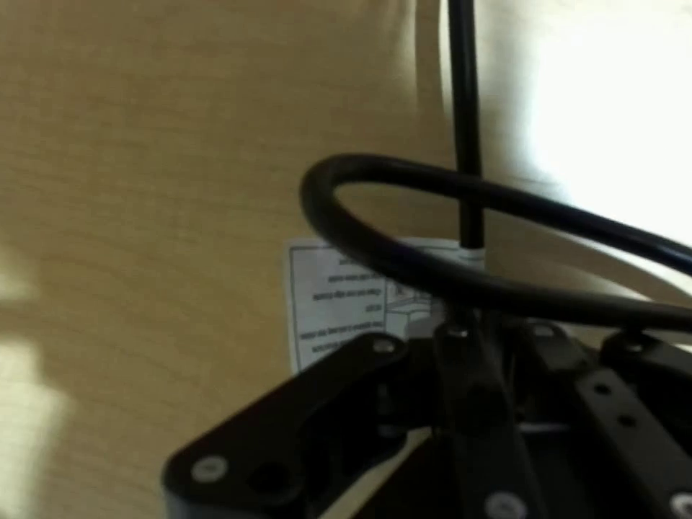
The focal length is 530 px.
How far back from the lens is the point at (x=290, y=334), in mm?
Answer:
Roughly 179 mm.
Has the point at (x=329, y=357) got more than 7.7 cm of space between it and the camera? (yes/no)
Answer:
Yes.
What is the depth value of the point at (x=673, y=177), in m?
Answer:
I'd say 0.167 m.
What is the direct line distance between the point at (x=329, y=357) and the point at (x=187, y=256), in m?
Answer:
~0.087 m
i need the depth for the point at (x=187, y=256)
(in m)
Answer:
Depth: 0.184 m.
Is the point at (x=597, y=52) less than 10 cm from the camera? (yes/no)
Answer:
No.
